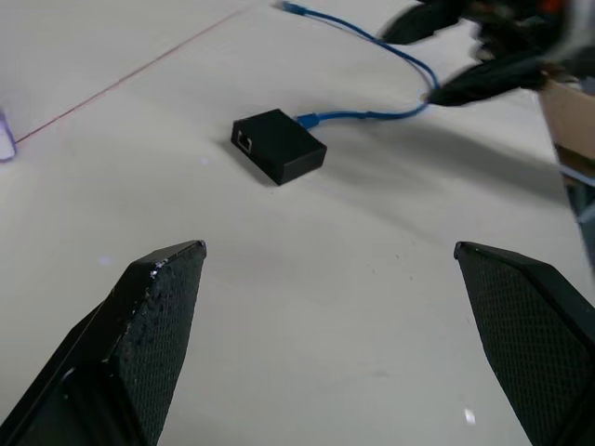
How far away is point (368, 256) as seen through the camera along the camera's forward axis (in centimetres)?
21.8

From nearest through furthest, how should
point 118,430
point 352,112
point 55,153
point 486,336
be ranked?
point 118,430
point 486,336
point 55,153
point 352,112

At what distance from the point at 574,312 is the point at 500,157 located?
31.8 cm

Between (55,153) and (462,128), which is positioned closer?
(55,153)

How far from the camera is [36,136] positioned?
8.78 inches

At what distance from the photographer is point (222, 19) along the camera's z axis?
0.397 metres

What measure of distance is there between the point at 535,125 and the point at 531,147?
0.056 metres

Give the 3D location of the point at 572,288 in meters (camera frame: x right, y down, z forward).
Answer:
(0.052, 0.012, 0.069)

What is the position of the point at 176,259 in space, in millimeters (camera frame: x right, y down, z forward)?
(-27, 7, 81)

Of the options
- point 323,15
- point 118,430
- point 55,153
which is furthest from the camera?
point 323,15

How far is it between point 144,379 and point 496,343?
0.242 feet

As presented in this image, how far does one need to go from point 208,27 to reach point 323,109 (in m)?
0.167

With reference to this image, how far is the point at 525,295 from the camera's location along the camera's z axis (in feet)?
0.237

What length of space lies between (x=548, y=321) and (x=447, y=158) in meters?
0.272

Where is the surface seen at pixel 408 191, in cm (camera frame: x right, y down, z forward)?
(8.1, -2.5, 26.9)

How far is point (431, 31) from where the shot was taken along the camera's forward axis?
0.262m

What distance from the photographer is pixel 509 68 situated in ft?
0.711

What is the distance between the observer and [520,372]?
0.239 feet

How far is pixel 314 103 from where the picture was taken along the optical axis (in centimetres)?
32.1

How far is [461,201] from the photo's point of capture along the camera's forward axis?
0.278 metres

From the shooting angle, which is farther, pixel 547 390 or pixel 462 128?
pixel 462 128

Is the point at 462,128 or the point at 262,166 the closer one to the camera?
the point at 262,166

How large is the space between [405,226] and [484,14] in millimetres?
149
